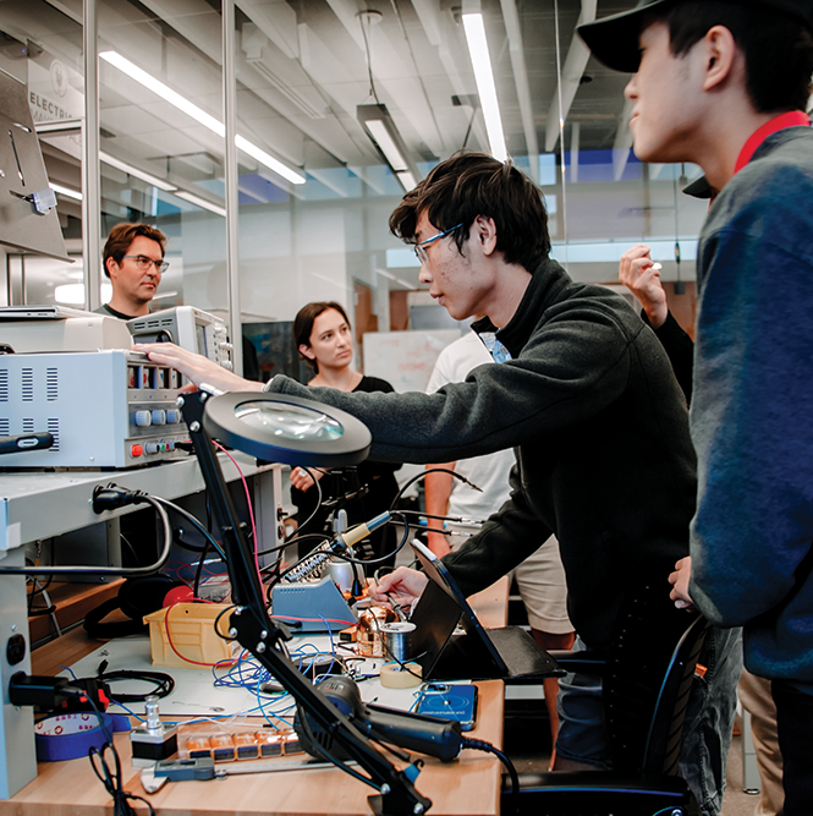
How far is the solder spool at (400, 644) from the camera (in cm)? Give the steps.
Edges: (398, 621), (398, 662)
True span across the view ≈ 6.8 cm
Span in pixels = 662 - 621 = 41 px
Focal length ≈ 670 px
Distance from the camera = focal length * true span / span in pixels = 670 * 6.8 / 41 = 111.1 cm
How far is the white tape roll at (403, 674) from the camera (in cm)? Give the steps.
Edges: (379, 675), (421, 675)
True span across the view ≈ 6.5 cm
Span in pixels = 421 - 379 = 42 px
Distance from the camera = focal length * true span / span in pixels = 670 * 6.5 / 42 = 103.7 cm
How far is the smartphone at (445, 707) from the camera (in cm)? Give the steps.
Edges: (414, 707), (476, 707)
True span across the view ≈ 8.9 cm
Span in pixels = 476 - 414 = 62 px
Distance from the camera = focal length * true span / span in pixels = 670 * 8.9 / 62 = 96.2 cm
